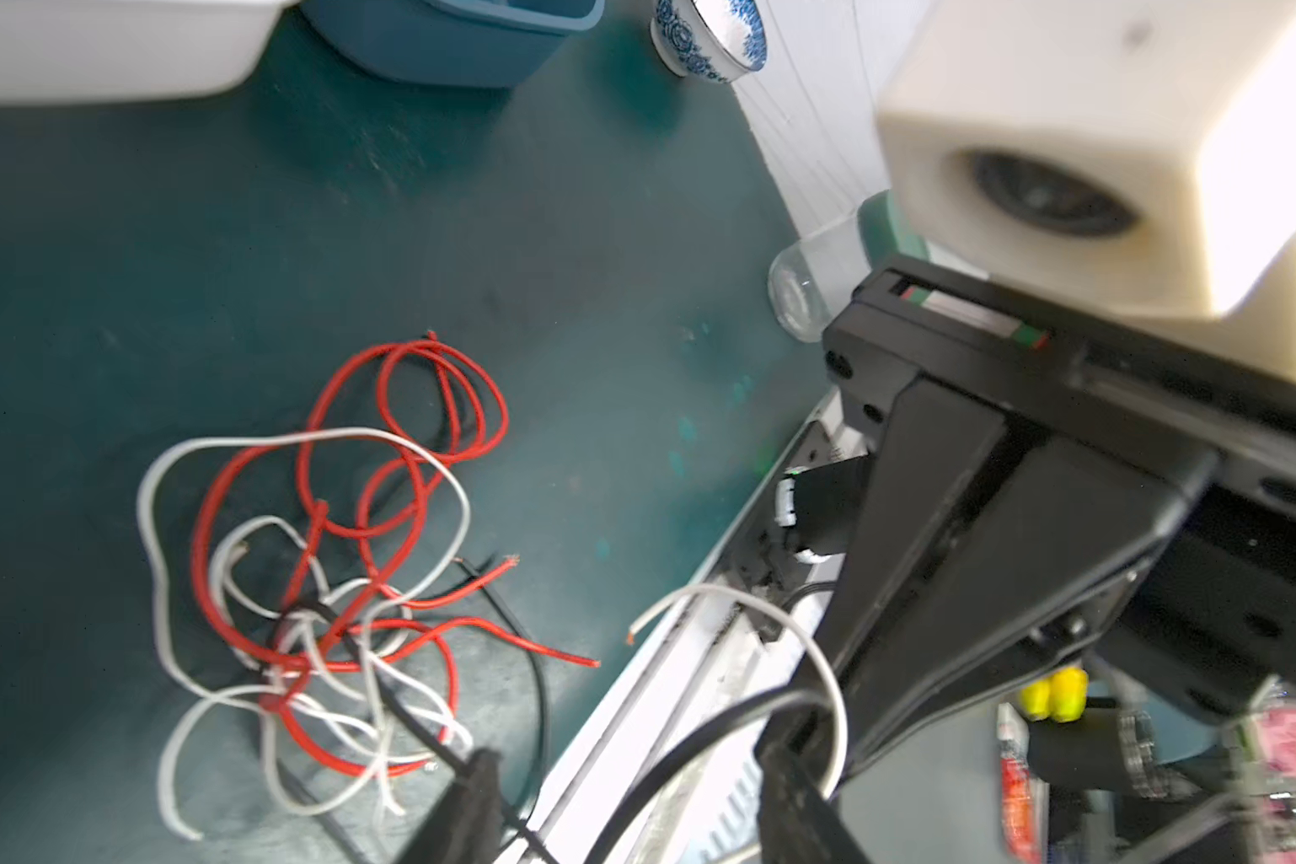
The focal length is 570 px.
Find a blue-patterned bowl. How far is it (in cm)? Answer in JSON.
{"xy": [689, 40], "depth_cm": 43.0}
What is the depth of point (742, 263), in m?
0.485
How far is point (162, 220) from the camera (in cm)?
20.3
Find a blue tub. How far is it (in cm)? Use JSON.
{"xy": [431, 29], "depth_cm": 24.9}
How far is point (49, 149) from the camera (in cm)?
18.6
